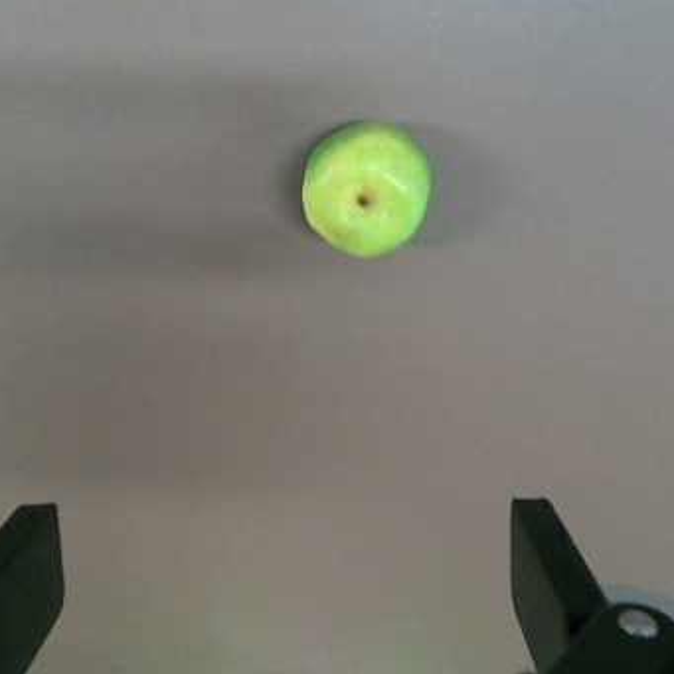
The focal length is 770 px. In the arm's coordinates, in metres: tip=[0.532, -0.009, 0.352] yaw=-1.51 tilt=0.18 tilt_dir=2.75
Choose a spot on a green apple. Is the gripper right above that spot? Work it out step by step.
Green apple: at (368, 182)
Going straight down, the gripper lands at: (353, 200)
Gap right in the image ≈ 0.009 m
Gap up in the image ≈ 0.011 m
Image right, in the arm's axes = (cos(yaw), sin(yaw)) = (cos(-1.51), sin(-1.51)) = (0.061, -0.998)
Image up, in the arm's axes = (-sin(yaw), cos(yaw)) = (0.998, 0.061)
Move = gap right × image right + gap up × image up = 0.009 × (0.061, -0.998) + 0.011 × (0.998, 0.061) = (0.012, -0.008) m
Goal = tip + move = (0.532, -0.009) + (0.012, -0.008) = (0.544, -0.017) m
Distance to move = √(0.012² + (-0.008)²) = 0.014 m
Lined up (within 0.02 m)? 0.014 < 0.02, so yes
